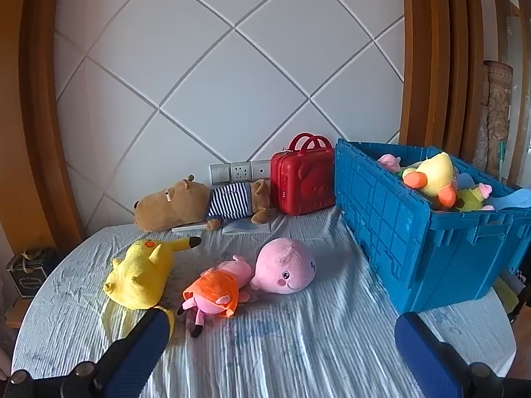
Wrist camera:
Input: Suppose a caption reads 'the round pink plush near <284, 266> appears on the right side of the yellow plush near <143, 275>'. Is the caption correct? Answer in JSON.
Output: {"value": "yes"}
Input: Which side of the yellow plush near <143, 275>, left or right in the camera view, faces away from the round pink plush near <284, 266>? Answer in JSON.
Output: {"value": "left"}
